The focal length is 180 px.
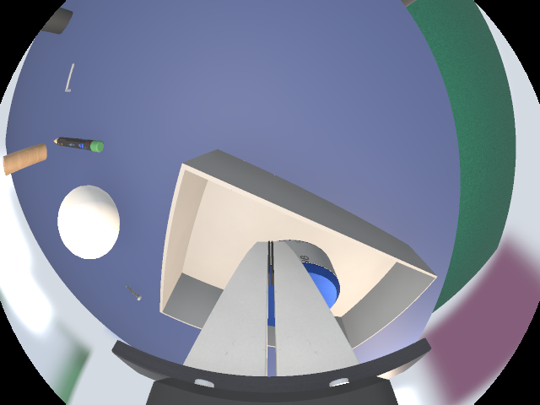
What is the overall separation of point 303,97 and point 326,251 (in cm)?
12.2

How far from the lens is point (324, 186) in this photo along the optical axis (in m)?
0.127

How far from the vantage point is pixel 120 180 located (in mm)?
122

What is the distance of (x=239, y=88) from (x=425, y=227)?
223 millimetres

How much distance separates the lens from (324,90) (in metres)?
0.101

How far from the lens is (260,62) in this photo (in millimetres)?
93

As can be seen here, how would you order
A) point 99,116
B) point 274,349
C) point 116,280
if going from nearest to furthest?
point 99,116 < point 116,280 < point 274,349

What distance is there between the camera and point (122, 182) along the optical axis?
0.404ft

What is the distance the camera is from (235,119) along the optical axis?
0.356 feet

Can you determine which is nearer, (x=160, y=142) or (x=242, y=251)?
(x=160, y=142)

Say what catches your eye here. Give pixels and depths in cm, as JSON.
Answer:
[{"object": "pencil", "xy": [81, 143], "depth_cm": 9.6}, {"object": "ball", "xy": [89, 222], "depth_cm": 8.4}, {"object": "bin", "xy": [251, 222], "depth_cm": 13.4}]

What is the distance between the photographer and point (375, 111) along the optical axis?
0.104 m

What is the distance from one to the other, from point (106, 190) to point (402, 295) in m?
0.314

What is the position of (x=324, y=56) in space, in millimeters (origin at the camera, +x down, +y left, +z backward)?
(-100, -37, -90)

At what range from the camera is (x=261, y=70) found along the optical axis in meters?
0.095

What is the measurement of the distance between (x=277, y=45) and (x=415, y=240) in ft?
0.735

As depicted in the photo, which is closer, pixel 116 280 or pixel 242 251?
pixel 242 251

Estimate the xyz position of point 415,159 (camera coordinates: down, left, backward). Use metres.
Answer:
(-0.038, -0.127, -0.117)
